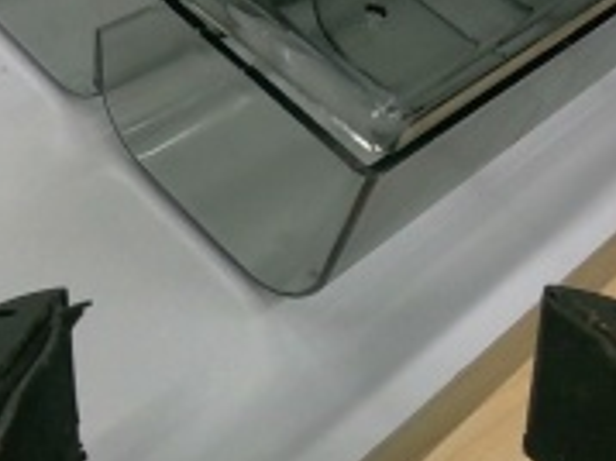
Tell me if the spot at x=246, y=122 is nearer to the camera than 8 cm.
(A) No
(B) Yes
(A)
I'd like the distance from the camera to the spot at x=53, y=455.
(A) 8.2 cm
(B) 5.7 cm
(A)
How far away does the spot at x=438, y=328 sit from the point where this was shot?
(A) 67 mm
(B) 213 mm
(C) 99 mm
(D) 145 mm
(D)
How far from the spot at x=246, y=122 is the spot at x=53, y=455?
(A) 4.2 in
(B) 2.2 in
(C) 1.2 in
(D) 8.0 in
(B)
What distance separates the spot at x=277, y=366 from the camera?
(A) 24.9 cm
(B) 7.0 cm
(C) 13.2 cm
(C)
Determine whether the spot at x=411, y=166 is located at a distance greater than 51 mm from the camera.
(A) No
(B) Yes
(B)
